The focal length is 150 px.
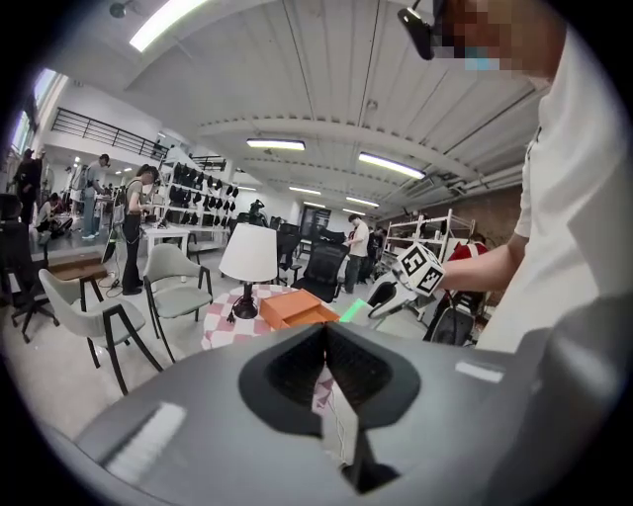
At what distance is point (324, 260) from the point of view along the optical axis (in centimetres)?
201.3

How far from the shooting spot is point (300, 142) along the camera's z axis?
220.1cm

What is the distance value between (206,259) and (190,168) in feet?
6.312

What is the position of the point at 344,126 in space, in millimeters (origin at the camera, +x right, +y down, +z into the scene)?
(425, -2008, 1951)

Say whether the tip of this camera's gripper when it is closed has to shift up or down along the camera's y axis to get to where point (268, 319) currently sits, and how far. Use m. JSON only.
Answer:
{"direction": "down", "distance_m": 0.220}

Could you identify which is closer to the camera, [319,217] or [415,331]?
[415,331]

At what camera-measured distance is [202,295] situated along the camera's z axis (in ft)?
3.235

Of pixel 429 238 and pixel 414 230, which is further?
pixel 414 230

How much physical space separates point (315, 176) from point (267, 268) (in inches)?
176.02

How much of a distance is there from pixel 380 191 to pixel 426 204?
4.669 feet

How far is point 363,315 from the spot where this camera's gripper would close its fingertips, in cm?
25.7

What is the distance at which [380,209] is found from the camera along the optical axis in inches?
191.41

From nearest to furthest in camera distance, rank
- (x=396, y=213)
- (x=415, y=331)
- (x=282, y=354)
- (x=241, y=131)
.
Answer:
(x=282, y=354) → (x=415, y=331) → (x=241, y=131) → (x=396, y=213)

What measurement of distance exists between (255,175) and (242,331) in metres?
5.239

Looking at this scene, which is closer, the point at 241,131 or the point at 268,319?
the point at 268,319

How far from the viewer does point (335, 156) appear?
9.816 feet

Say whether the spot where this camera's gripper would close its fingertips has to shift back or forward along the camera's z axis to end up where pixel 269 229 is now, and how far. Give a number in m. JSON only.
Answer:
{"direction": "forward", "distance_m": 0.431}

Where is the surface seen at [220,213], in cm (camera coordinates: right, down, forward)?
(-252.2, -96.2, 338.0)

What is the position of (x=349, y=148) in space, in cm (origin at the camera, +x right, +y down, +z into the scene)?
(62.0, -202.3, 256.5)

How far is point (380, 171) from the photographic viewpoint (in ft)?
10.332

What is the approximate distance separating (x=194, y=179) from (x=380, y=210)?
5352 mm

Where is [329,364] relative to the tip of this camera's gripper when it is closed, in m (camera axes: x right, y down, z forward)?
(0.001, 0.036, -0.009)

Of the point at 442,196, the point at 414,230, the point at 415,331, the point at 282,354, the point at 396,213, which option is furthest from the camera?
the point at 396,213

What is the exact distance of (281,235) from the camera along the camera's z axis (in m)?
2.293

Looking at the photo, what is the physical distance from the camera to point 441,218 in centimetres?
218.0

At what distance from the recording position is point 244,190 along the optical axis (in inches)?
198.56

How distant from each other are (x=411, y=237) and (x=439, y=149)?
6.840ft
